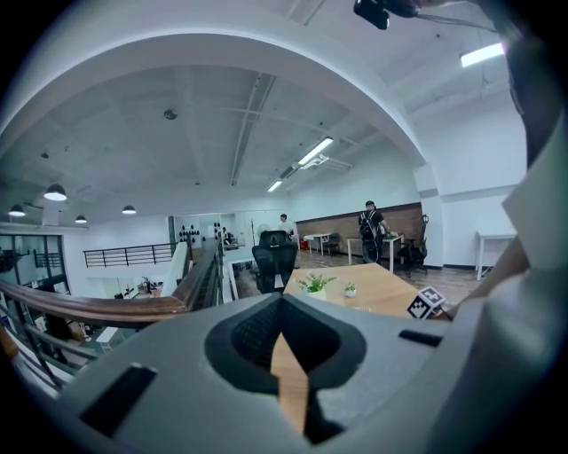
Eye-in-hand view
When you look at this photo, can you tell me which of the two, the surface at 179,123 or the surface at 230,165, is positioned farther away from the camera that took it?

the surface at 230,165

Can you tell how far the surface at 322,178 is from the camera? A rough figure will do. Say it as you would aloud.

four hundred eighty-four centimetres

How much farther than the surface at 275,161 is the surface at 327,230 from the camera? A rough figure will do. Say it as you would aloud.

seventy-four centimetres

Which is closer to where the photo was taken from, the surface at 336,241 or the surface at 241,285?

the surface at 241,285

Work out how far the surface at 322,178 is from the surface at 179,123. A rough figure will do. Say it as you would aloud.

four hundred sixty-five centimetres

